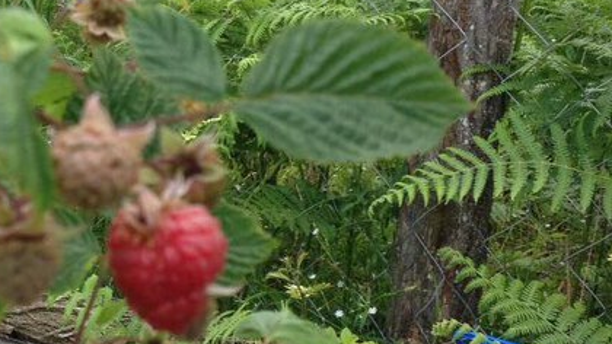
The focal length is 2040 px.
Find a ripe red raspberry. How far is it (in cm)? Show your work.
Location: (165, 260)
Edge pixels: (147, 191), (181, 330)
Apparent size = √((181 − 147)² + (330 − 191)²) = 143 px
True size ≈ 2.3 cm
Distance from the camera = focal length × true size / apparent size = 2040 × 2.3 / 143 = 32.8 cm
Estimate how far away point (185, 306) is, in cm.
32.9
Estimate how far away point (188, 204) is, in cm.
32.9
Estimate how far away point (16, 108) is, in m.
0.301
